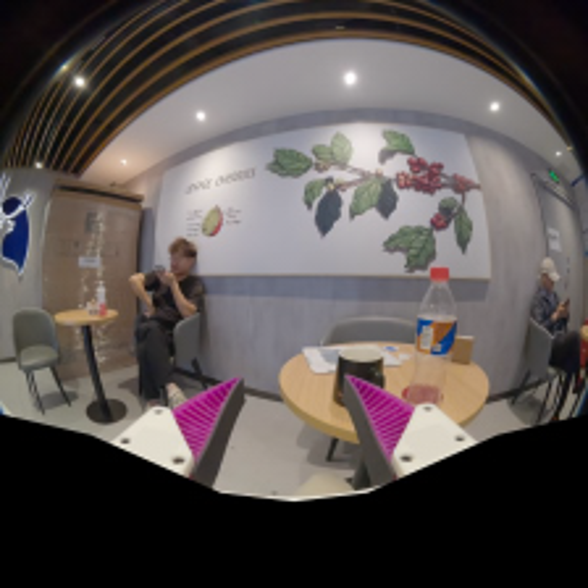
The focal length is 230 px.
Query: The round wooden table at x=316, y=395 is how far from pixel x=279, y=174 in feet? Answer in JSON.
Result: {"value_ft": 5.3}
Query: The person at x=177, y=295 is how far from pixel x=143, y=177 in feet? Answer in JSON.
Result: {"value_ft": 6.1}
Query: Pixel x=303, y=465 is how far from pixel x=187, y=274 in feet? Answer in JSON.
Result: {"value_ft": 5.6}
